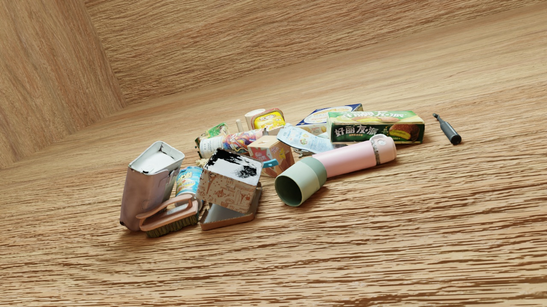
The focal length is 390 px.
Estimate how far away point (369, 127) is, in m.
1.019
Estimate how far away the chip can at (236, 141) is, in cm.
123.0
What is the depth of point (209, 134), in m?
1.320
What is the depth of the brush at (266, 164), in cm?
106.6
